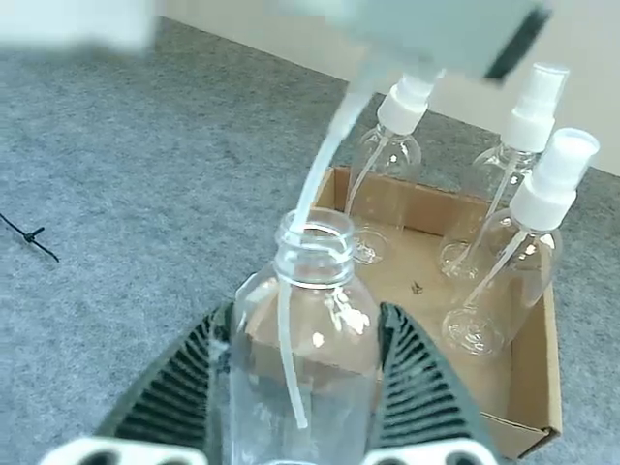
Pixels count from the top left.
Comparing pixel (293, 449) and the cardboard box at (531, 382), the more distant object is the cardboard box at (531, 382).
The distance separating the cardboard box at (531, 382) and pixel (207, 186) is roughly 26.7 cm.
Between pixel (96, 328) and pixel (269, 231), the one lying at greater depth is pixel (269, 231).
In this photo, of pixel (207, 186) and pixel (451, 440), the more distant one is pixel (207, 186).
